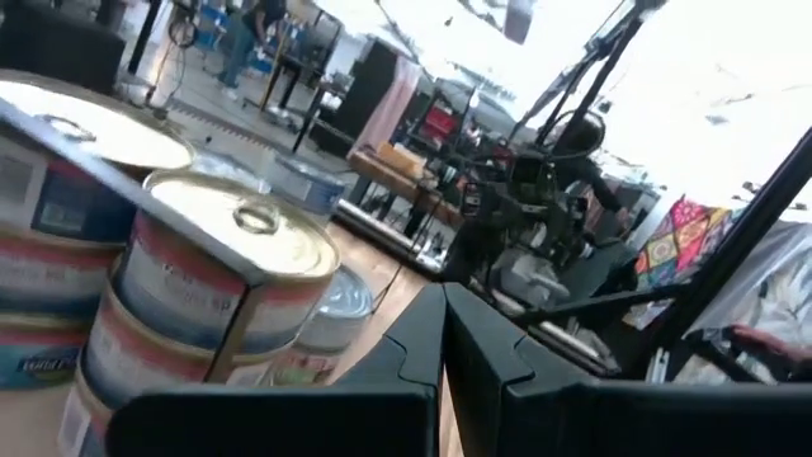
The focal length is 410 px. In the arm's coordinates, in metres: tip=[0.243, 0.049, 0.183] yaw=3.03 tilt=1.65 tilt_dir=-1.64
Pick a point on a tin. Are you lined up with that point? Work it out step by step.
Tin: pixel (182, 291)
Where the gripper would land if lowered straight down: (376, 420)
Error right in the image ~ -0.073 m
Error up in the image ~ 0.030 m
Image right, in the arm's axes = (cos(yaw), sin(yaw)) = (cos(3.03), sin(3.03)) = (-0.994, 0.111)
Image up, in the arm's axes = (-sin(yaw), cos(yaw)) = (-0.111, -0.994)
Move = error right * image right + error up * image up = -0.073 * (-0.994, 0.111) + 0.030 * (-0.111, -0.994) = (0.069, -0.038) m
Target = tip + move = (0.243, 0.049) + (0.069, -0.038) = (0.312, 0.011) m
Length of the move = sqrt(0.069**2 + (-0.038)**2) = 0.079 m
Lined up (within 0.02 m)? 0.079 >= 0.02, so no
